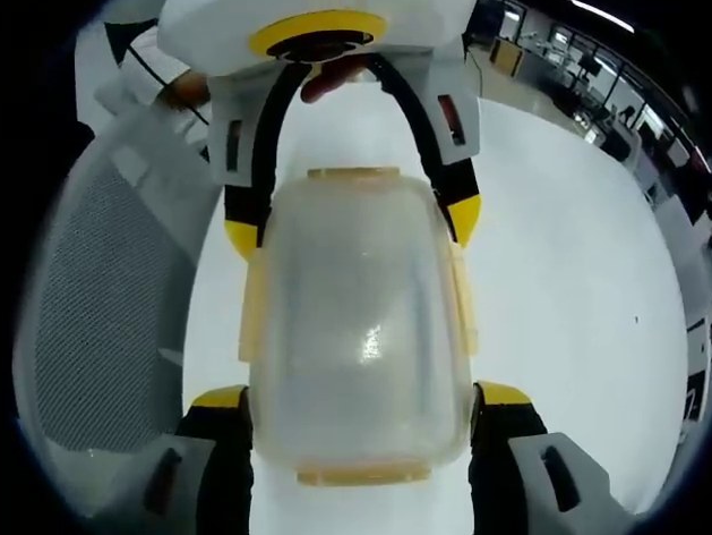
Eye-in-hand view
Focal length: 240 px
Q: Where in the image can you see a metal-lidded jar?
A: This photo doesn't show any metal-lidded jar.
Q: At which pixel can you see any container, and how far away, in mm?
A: (361, 323), 144 mm
